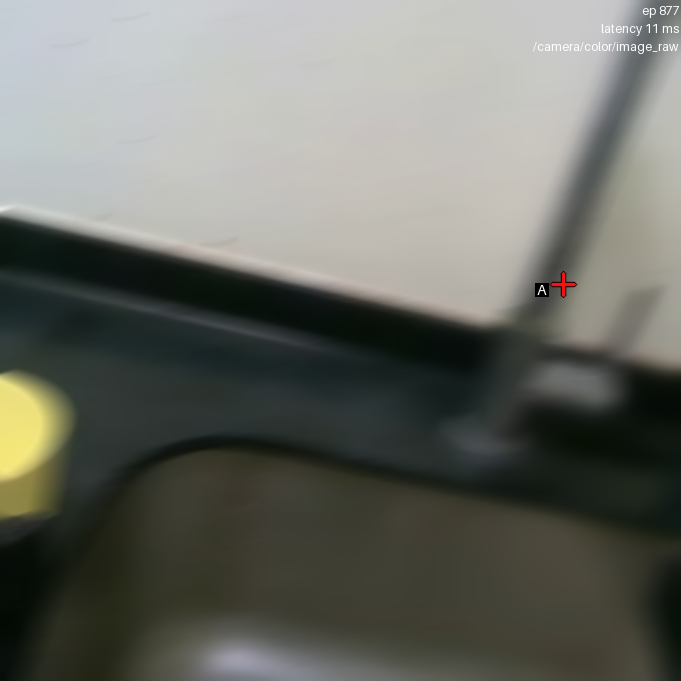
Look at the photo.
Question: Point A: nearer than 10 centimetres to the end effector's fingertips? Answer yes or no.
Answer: No.

